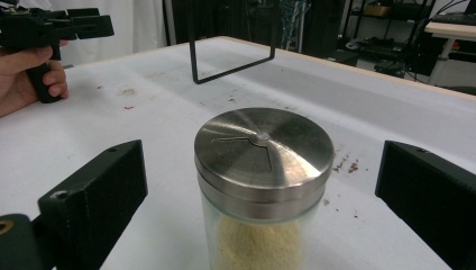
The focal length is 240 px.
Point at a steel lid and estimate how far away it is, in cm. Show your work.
Location: (265, 149)
Opposite edges: (195, 164), (331, 164)
Span in the image = 331 − 195 = 136 px
True span ≈ 4.4 cm
Distance from the camera = focal length × true span / span in the image = 240 × 4.4 / 136 = 7.8 cm
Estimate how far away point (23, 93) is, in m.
0.31
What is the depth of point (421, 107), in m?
0.33
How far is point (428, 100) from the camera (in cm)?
34.7
